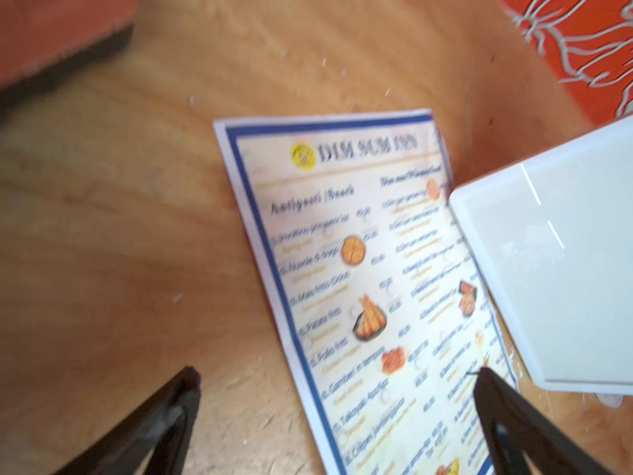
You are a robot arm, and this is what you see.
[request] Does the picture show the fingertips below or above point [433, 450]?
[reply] Above.
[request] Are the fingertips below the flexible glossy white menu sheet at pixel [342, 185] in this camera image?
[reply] Yes.
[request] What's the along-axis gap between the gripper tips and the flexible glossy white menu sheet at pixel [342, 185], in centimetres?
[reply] Approximately 12.4 cm.
